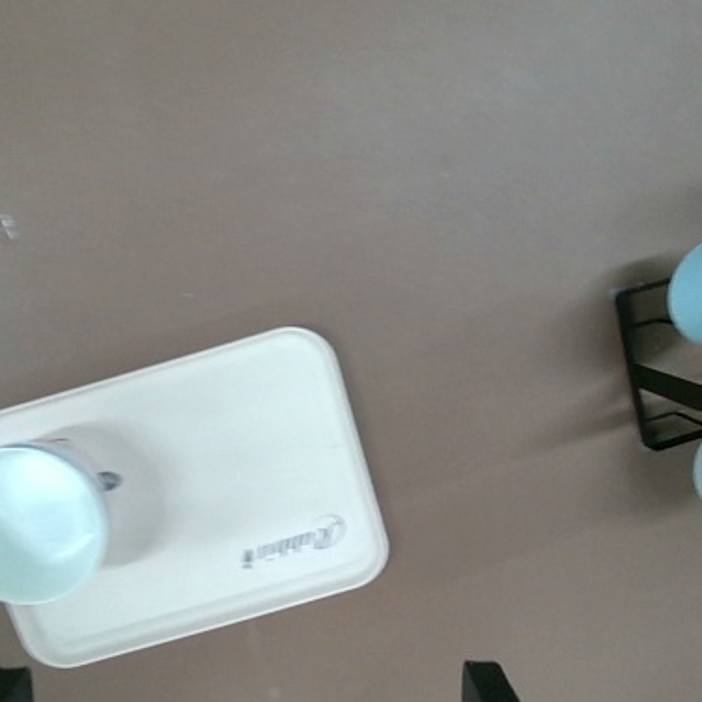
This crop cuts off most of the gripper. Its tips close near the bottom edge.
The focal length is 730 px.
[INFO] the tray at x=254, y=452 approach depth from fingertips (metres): 0.404
